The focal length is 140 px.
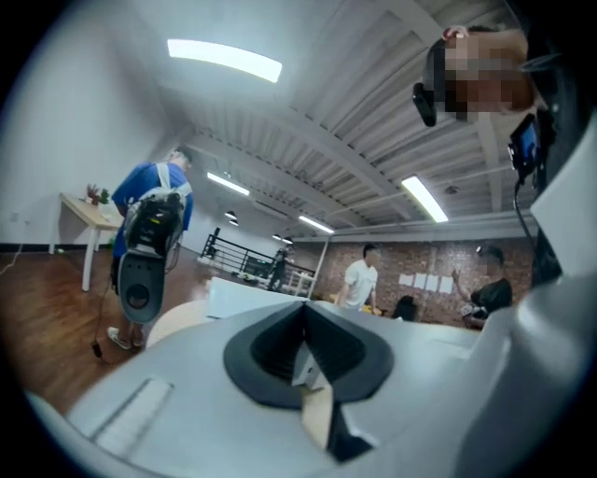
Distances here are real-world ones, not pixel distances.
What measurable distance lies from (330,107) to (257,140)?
147.2 cm

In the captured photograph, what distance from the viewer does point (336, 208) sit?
3491 mm

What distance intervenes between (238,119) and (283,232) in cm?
380.0

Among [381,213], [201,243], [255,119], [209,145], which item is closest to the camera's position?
[255,119]

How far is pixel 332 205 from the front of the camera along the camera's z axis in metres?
3.442

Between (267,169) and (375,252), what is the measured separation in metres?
2.627

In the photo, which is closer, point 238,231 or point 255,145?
point 255,145

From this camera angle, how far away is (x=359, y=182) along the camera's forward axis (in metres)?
2.518

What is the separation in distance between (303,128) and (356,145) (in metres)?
0.796

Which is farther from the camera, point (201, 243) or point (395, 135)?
point (201, 243)

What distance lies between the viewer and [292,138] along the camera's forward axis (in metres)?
2.002

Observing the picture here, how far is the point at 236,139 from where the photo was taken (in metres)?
2.315

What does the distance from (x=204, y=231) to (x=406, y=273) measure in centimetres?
582.3

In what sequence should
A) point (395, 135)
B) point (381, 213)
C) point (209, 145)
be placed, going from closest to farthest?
1. point (395, 135)
2. point (209, 145)
3. point (381, 213)

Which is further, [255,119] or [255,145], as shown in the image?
[255,145]

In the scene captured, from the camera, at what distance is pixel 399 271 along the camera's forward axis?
2.755 m

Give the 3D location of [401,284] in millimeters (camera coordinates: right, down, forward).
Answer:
(2235, 1050, 2599)

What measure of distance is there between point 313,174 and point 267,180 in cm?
100.7

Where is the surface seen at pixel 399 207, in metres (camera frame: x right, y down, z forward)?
(1.853, -0.531, 2.256)

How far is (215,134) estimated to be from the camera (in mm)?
2256

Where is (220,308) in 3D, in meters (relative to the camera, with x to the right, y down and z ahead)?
(-0.172, 0.158, 0.264)

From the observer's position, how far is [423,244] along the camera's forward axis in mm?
2486

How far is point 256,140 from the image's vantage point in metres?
2.235
